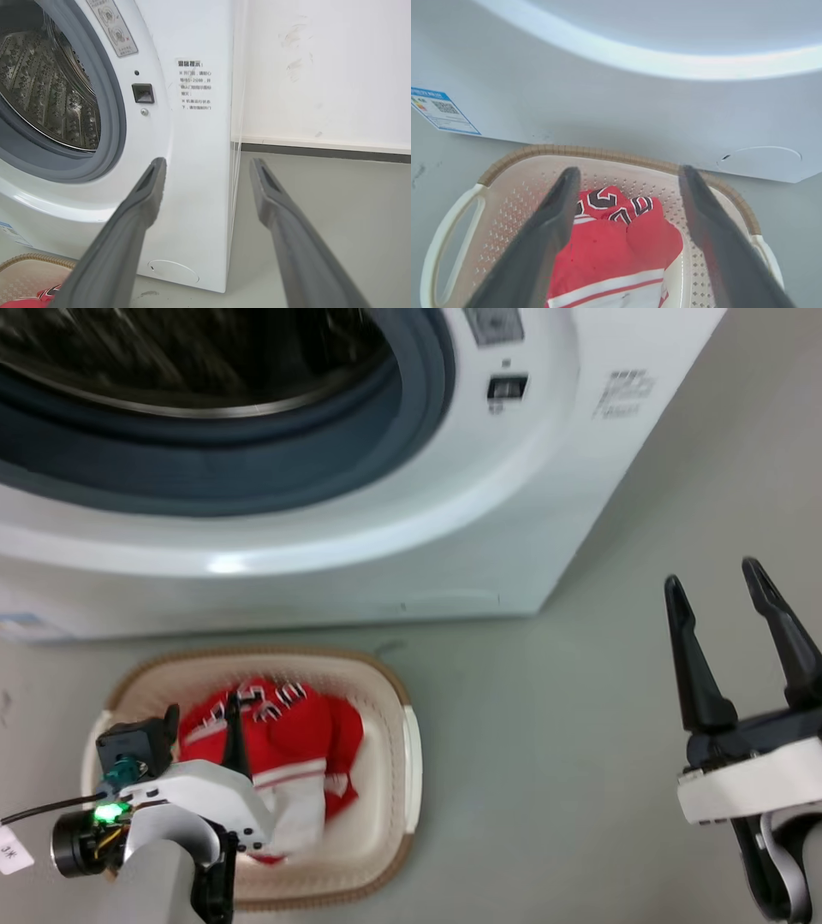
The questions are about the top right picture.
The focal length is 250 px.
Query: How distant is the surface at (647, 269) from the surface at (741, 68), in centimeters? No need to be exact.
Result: 22cm.
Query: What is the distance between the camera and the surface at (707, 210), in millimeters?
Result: 79mm.
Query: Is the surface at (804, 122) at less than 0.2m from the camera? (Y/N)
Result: N.
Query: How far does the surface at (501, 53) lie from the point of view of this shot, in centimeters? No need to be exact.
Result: 24cm.
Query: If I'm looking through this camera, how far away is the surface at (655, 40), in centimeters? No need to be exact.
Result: 22cm.
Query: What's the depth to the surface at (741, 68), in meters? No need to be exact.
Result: 0.22m.
